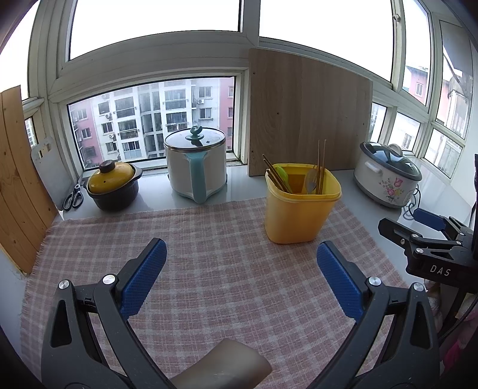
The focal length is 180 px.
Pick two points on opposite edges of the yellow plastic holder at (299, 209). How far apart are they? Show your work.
True size: about 17.2 cm
Edge pixels: (302, 242), (303, 163)
Size in the image = sqrt((303 - 302)^2 + (242 - 163)^2) = 79 px
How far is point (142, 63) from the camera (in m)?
0.386
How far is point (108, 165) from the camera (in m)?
0.405
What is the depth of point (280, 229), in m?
0.352
